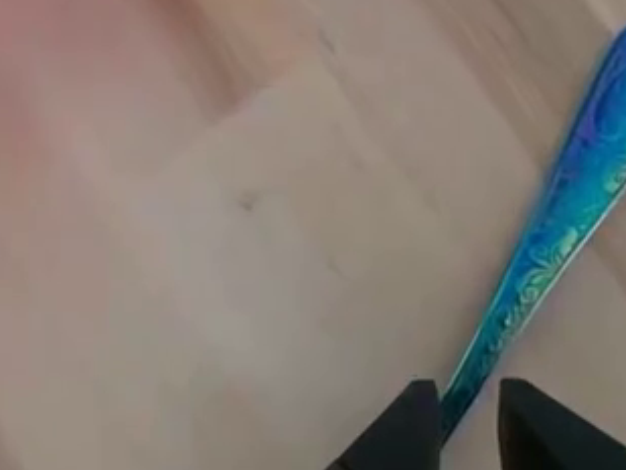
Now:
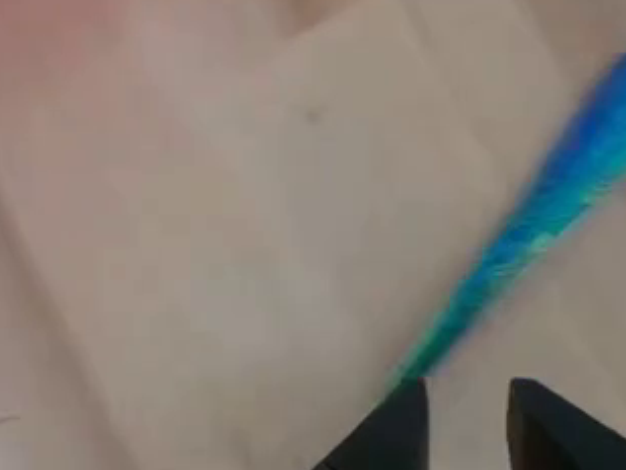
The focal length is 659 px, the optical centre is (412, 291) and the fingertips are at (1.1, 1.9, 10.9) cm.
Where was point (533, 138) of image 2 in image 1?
[492, 198]
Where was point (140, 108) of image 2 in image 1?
[66, 215]
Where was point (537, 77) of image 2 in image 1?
[487, 130]
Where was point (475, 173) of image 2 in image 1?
[435, 243]
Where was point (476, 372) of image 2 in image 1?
[472, 456]
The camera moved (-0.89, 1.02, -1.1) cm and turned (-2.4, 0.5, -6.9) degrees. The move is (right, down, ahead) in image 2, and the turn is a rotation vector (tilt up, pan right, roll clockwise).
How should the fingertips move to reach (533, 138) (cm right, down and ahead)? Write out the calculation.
Match in image 1: (492, 198)
Lens distortion: small
Corrected for the turn = (492, 198) rotated by (2.4, -0.5, 6.9) degrees = (499, 180)
Parallax in y = 180 - 138 = 42 px
Pixels from centre = 180 - 291 = -111 px
Depth = (focal length · move down - pixels from centre · move ahead) / parallax = (659 · 1.02 - (-111) · (-1.1)) / 42 = (672.18 - 122.1) / 42 = 550.08 / 42 = 13.1 cm
Right of the camera = (x - centre x) · depth / focal length = (533 - 412) · 13.1 / 659 = 2.4 cm
Down from the camera = (y - centre y) · depth / focal length = (138 - 291) · 13.1 / 659 = -3.0 cm
Offset = (right, down, depth) - fingertips = (2.4, -3.0, 13.1) - (1.1, 1.9, 10.9) = (1.3, -4.9, 2.2) cm
Is that point where the fingertips would close? no
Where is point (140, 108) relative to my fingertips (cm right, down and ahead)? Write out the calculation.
Match in image 1: (66, 215)
Lens distortion: small
Corrected for the turn = (66, 215) rotated by (2.4, -0.5, 6.9) degrees = (70, 145)
Parallax in x = 70 - 140 = -70 px
Pixels from centre = 70 - 412 = -342 px
Depth = (focal length · move right - pixels from centre · move ahead) / parallax = (659 · (-0.89) - (-342) · (-1.1)) / (-70) = (-586.51 - 376.2) / (-70) = -962.71 / (-70) = 13.8 cm
Right of the camera = (x - centre x) · depth / focal length = (140 - 412) · 13.8 / 659 = -5.7 cm
Down from the camera = (y - centre y) · depth / focal length = (108 - 291) · 13.8 / 659 = -3.8 cm
Offset = (right, down, depth) - fingertips = (-5.7, -3.8, 13.8) - (1.1, 1.9, 10.9) = (-6.8, -5.7, 2.9) cm
Is that point where the fingertips would close? no
